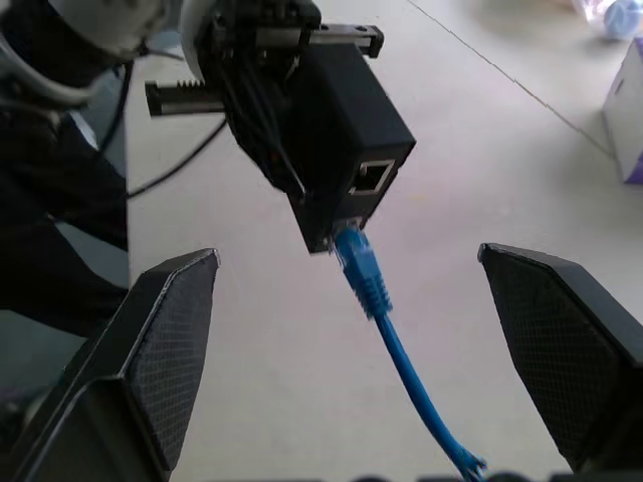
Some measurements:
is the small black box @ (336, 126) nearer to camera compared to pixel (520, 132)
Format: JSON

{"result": true}

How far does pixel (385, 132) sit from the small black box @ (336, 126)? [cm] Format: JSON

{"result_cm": 1.5}

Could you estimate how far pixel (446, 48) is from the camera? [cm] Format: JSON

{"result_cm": 48.8}

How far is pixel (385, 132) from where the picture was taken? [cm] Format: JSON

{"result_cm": 12.3}

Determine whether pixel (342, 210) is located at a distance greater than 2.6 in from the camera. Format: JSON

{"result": true}

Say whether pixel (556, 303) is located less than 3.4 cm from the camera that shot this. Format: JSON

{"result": false}

